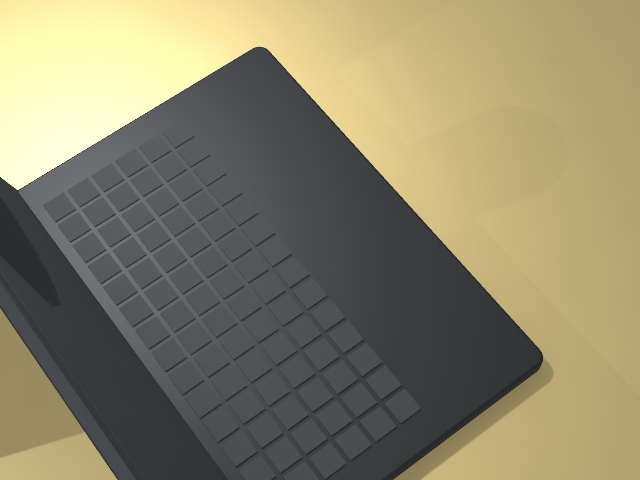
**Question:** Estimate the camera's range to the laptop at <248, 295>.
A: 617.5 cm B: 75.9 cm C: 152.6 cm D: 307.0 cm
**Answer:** B

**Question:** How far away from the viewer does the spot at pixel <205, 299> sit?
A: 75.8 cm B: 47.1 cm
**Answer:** A

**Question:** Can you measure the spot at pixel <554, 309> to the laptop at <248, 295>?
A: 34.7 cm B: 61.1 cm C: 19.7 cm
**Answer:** C

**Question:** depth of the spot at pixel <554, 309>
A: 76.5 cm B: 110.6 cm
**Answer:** A

